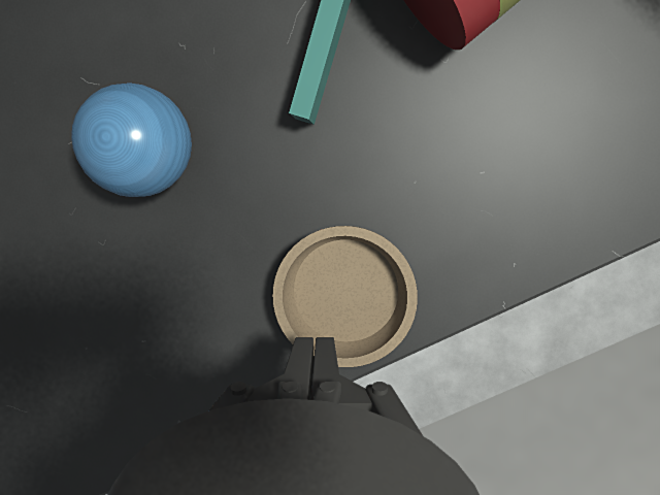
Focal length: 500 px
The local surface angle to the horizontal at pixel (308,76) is 0°.
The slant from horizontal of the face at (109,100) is 37°.
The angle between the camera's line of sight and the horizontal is 81°.
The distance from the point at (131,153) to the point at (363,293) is 11.3 centimetres.
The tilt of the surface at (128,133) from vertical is 67°.
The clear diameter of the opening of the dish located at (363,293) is 5.4 centimetres.
